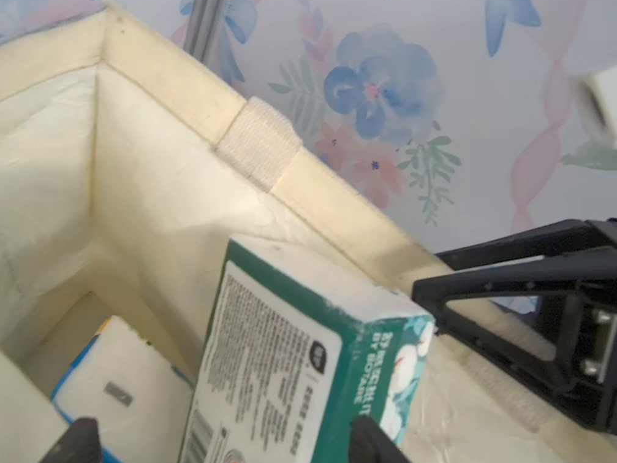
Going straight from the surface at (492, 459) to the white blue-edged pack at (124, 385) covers 19.7 cm.
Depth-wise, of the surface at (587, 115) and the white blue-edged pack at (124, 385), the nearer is the surface at (587, 115).
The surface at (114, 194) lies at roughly 25.0 cm from the camera.
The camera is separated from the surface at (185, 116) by 20.0 cm.
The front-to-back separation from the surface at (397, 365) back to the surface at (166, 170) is 4.6 cm.
